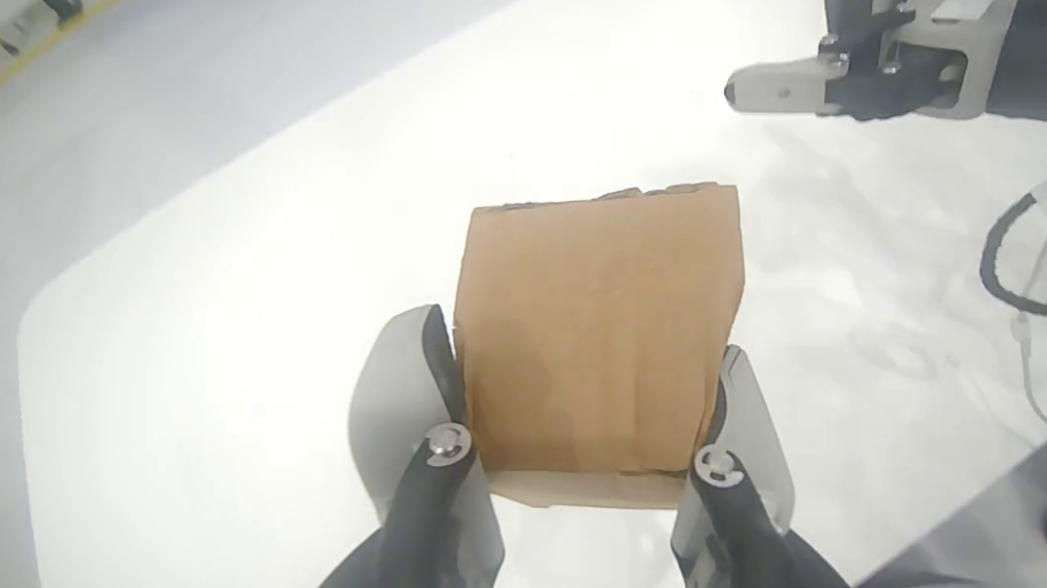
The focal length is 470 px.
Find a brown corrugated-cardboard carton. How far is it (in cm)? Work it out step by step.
Pixel: (595, 314)
Opposite edges: (455, 345), (724, 345)
Size in pixels = 724 - 455 = 269 px
Actual size: about 6.9 cm
Depth = focal length * actual size / size in pixels = 470 * 6.9 / 269 = 12.1 cm
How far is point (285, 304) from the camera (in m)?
0.399
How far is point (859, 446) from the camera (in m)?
0.302
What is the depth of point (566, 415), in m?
0.115
